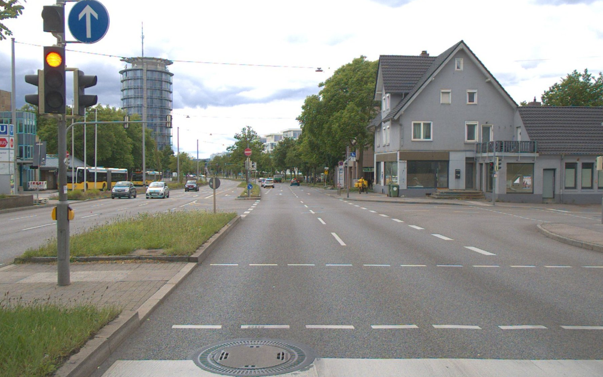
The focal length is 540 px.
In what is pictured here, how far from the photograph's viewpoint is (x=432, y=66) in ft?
155

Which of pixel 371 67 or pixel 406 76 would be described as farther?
pixel 371 67

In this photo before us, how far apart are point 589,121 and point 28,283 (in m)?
44.0

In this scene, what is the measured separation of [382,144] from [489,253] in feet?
131

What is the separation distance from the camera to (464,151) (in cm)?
4403

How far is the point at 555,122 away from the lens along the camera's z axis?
42317 mm

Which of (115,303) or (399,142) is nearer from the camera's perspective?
(115,303)

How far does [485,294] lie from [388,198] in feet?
112

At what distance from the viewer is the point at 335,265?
982cm

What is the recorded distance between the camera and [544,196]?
1593 inches

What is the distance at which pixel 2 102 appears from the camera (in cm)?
6519

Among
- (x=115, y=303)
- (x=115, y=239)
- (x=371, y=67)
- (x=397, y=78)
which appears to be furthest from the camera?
(x=371, y=67)

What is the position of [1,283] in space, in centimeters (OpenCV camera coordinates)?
(-433, 130, 784)

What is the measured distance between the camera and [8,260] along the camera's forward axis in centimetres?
1018

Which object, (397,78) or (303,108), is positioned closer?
(397,78)

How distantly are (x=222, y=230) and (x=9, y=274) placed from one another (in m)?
6.42

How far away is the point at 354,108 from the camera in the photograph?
2320 inches

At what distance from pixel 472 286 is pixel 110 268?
19.2 ft

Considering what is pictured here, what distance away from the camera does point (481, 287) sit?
7.96 meters

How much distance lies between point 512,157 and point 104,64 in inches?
1463

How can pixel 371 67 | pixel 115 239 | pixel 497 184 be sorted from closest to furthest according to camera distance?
pixel 115 239
pixel 497 184
pixel 371 67

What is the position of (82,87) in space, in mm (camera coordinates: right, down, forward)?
(-3069, -1351, 7568)

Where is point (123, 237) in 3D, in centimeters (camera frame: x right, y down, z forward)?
(-358, 93, 1089)
